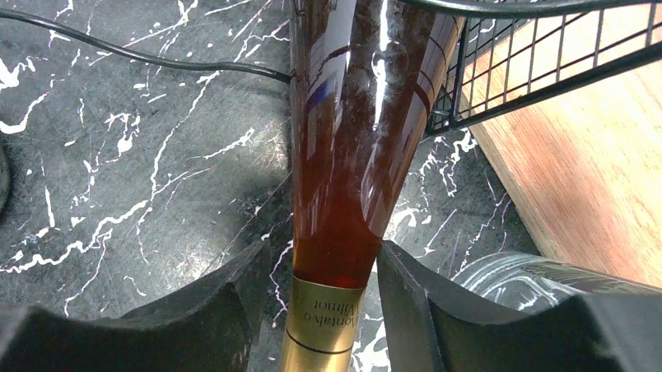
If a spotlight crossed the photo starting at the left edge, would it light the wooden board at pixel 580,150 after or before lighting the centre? after
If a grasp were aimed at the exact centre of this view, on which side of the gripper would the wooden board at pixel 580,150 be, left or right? right
